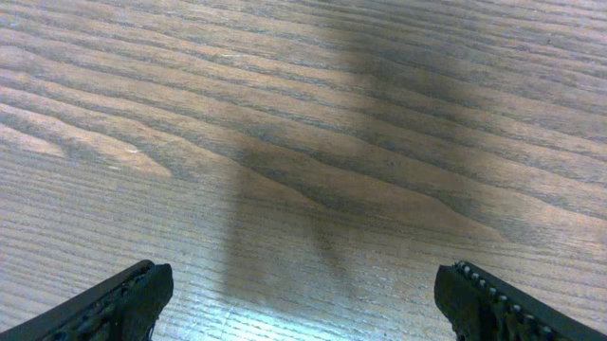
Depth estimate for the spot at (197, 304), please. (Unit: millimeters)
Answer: 145 mm
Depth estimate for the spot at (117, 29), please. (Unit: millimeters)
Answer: 170 mm
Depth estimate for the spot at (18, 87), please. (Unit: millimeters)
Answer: 168 mm
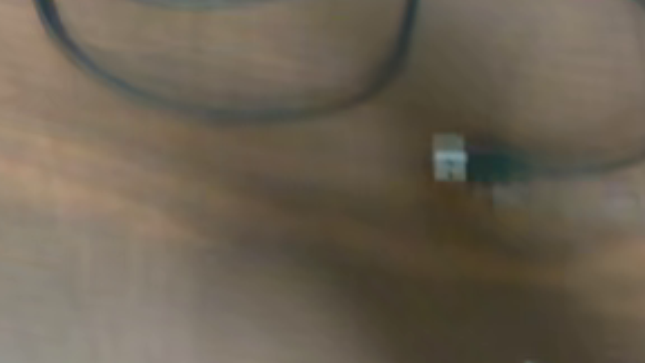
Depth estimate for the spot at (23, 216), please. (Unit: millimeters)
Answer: 270 mm
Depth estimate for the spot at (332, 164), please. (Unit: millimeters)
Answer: 309 mm
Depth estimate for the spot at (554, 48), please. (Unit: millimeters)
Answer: 352 mm
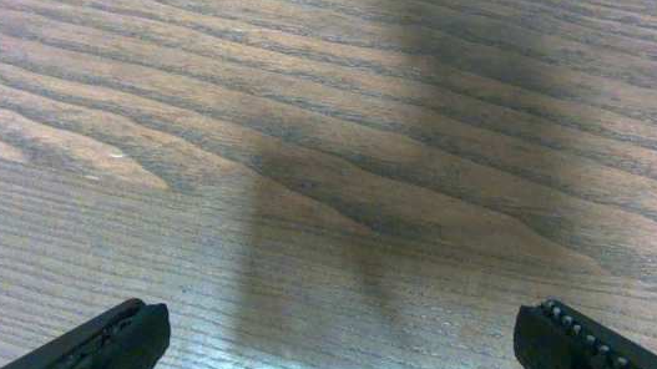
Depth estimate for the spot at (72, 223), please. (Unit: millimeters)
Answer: 160 mm
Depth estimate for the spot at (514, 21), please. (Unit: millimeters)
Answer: 153 mm
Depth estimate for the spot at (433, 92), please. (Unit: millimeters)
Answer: 153 mm
